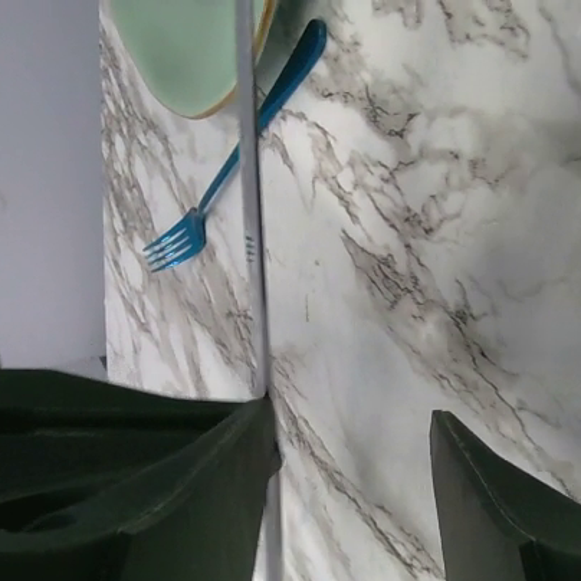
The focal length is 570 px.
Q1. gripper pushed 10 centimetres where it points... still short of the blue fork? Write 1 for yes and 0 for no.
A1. 1

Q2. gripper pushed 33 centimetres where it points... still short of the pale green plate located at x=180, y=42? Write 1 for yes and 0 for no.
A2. 0

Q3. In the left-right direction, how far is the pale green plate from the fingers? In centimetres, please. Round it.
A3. 8 centimetres left.

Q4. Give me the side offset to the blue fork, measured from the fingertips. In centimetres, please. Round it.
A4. 11 centimetres left.

